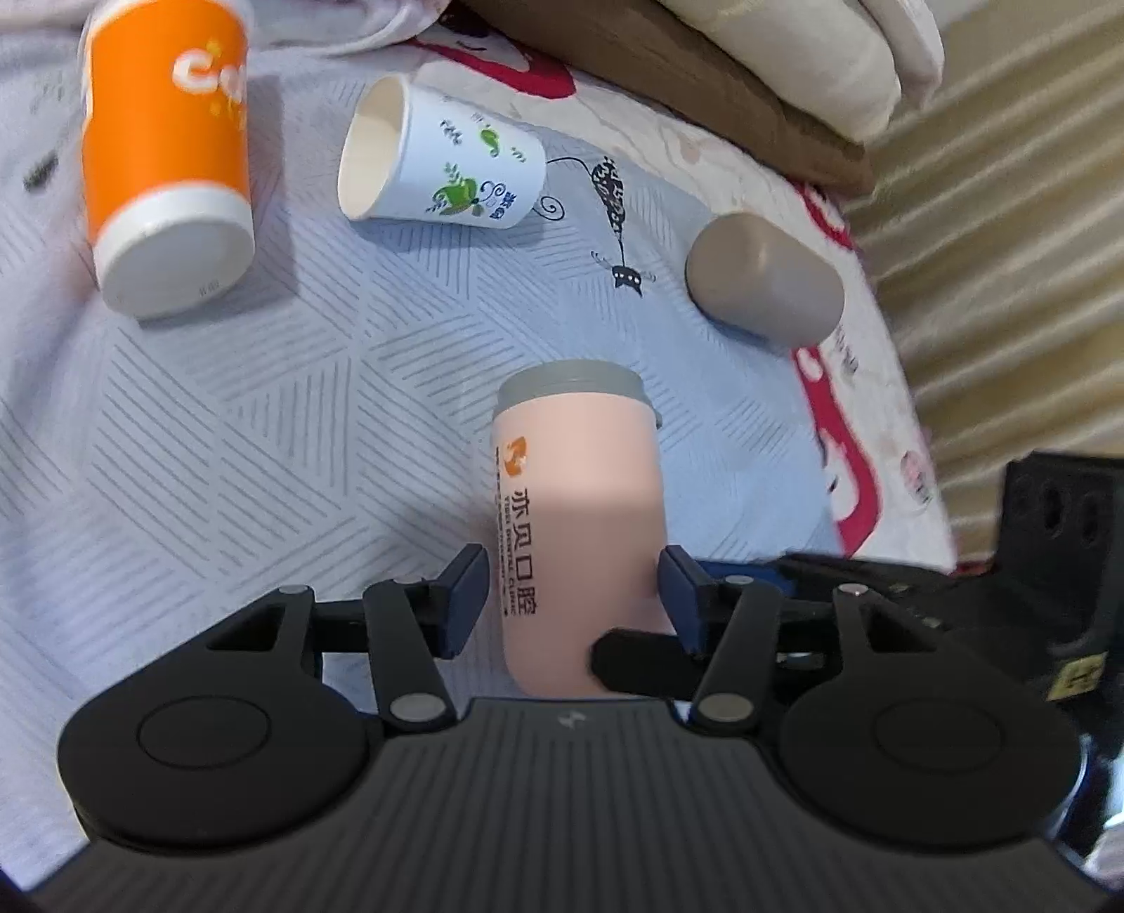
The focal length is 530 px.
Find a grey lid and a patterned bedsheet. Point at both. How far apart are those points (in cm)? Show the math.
Grey lid: pixel (574, 378), depth ≈ 17.3 cm
Patterned bedsheet: pixel (282, 422), depth ≈ 16.8 cm
Gap in the image plane ≈ 10.5 cm
Depth gap = 17.3 - 16.8 = 0.5 cm
Distance = sqrt(gap in the image plane^2 + depth gap^2) = sqrt(10.5^2 + 0.5^2) = 10.5 cm
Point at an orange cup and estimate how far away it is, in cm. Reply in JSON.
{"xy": [166, 162], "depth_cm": 10.8}
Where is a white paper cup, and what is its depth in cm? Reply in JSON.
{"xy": [440, 159], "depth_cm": 18.3}
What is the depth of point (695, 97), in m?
0.46
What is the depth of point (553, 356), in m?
0.25
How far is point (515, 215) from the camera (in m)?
0.23
